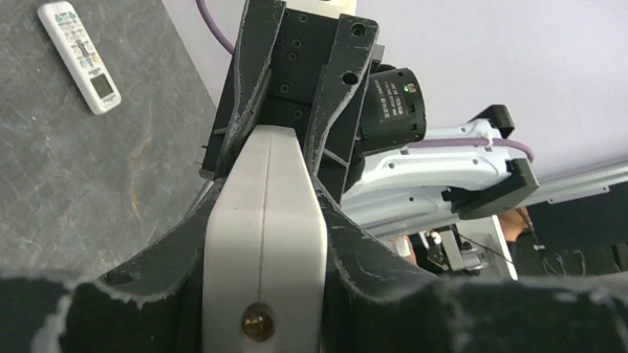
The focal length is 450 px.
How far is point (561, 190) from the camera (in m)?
0.834
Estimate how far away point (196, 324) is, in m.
0.079
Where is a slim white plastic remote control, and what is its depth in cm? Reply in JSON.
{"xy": [57, 13], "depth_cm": 49.3}
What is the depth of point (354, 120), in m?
0.236
